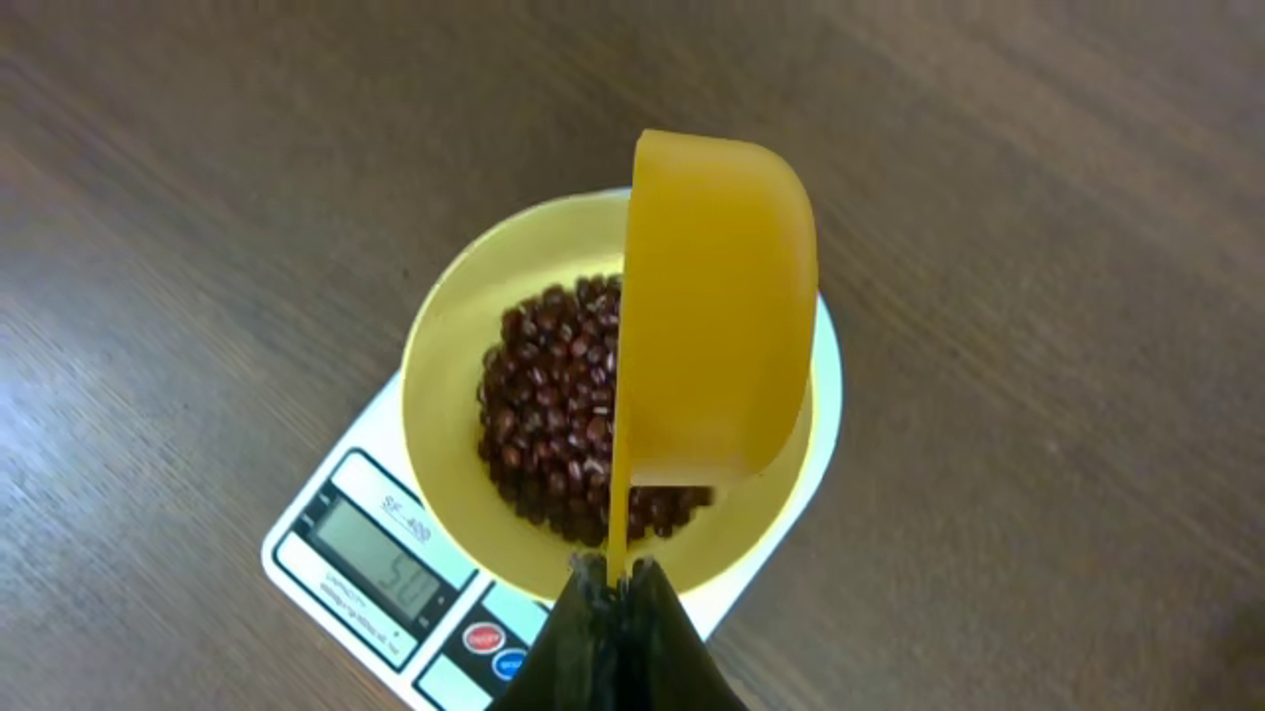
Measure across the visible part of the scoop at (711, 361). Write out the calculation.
Real span ≈ 3.1 cm
Edge pixels: (620, 356), (807, 368)
Span in pixels = sqrt((807 - 620)^2 + (368 - 356)^2) = 187 px
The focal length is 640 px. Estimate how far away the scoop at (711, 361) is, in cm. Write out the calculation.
Distance = focal length * real span / span in pixels = 640 * 3.1 / 187 = 10.6 cm
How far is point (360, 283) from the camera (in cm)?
27.9
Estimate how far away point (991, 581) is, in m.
0.253
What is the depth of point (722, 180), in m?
0.108
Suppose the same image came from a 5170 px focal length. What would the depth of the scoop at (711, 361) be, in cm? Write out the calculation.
Distance = focal length * real span / span in pixels = 5170 * 3.1 / 187 = 85.7 cm
